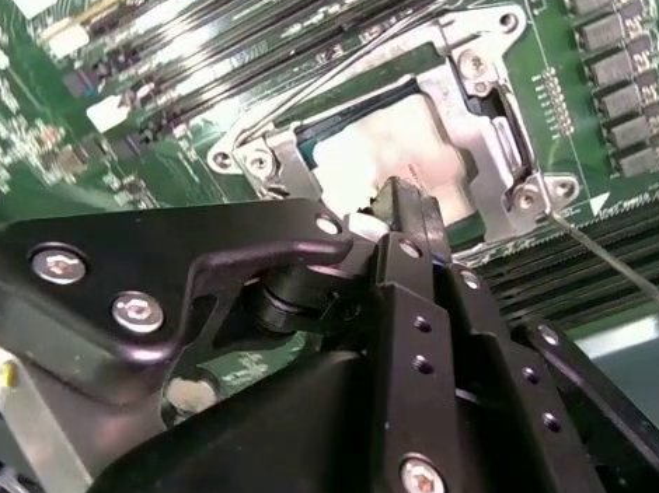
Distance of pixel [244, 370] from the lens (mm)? Roughly 226 millimeters.
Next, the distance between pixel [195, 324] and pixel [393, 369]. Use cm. It comes to 3.7 centimeters.
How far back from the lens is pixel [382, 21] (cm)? 15.1 centimeters from the camera.
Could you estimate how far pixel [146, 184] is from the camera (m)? 0.186 meters from the camera.
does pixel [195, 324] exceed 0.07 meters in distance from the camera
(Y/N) Y
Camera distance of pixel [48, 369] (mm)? 70 millimeters, roughly.
